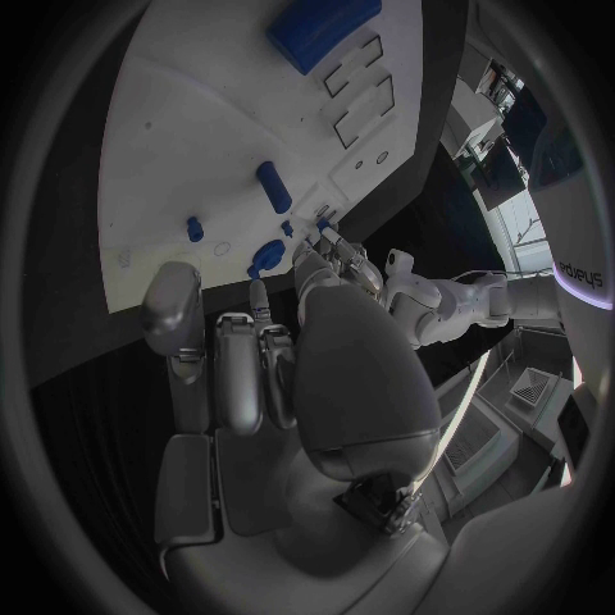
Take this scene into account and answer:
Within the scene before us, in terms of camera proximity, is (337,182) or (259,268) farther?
(259,268)

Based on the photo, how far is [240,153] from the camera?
0.345 feet

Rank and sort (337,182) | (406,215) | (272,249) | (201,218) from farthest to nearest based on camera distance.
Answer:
(406,215) → (272,249) → (337,182) → (201,218)

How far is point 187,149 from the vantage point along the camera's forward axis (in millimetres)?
77

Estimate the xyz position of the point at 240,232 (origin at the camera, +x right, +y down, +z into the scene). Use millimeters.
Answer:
(-76, -72, 192)

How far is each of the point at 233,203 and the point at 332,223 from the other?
0.232 m

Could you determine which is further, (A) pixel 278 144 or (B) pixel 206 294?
(B) pixel 206 294

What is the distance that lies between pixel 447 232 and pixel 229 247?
4.941 feet

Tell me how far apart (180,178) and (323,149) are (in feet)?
0.490

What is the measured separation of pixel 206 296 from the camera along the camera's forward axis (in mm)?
295

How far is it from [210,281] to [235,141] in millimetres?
203

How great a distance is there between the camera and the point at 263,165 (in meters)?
0.126

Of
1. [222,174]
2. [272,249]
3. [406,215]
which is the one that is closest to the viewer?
[222,174]

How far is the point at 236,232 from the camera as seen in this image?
0.187 m

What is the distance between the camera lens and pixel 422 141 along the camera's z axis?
225 millimetres

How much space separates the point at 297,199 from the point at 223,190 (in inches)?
4.76

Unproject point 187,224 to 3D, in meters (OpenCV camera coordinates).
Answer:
(-0.104, -0.060, 0.128)

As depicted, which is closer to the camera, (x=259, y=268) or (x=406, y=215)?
(x=259, y=268)

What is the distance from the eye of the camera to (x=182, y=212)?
0.113 metres

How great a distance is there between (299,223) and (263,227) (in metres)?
0.074

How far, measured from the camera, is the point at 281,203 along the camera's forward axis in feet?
0.415

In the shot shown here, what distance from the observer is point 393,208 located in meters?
0.529

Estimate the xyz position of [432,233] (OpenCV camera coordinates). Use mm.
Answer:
(1001, -456, 1065)
